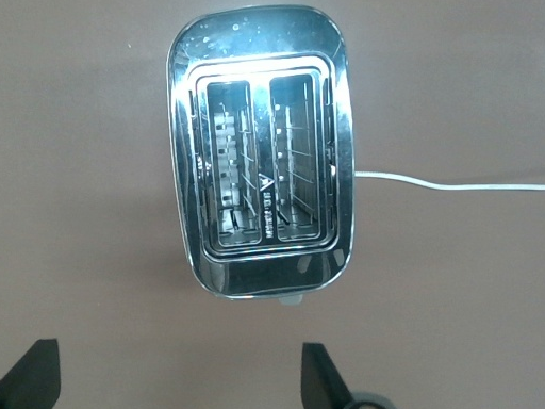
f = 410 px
The chrome-topped toaster at pixel (262, 148) is positioned to the gripper's right.
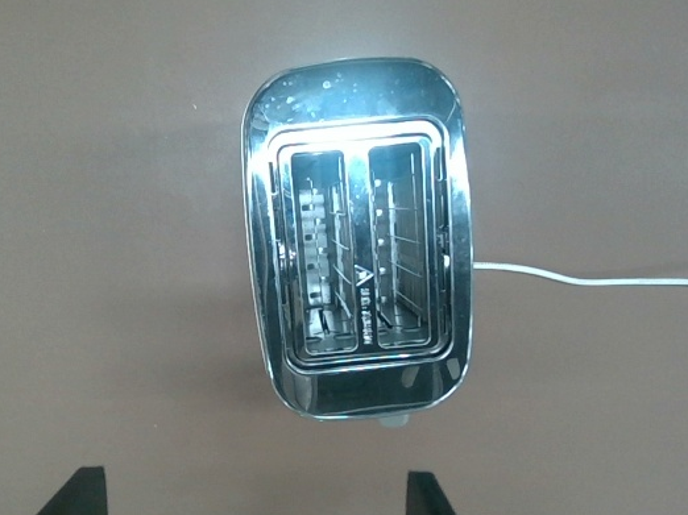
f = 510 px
The toaster at pixel (356, 287) is positioned to the gripper's right.
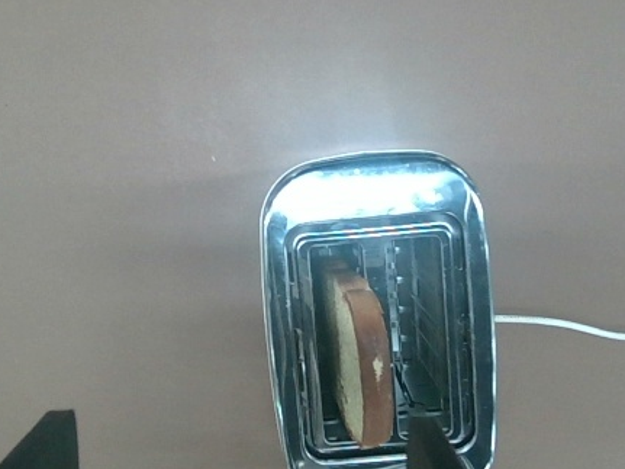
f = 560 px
The toaster at pixel (376, 183) is positioned to the gripper's right.
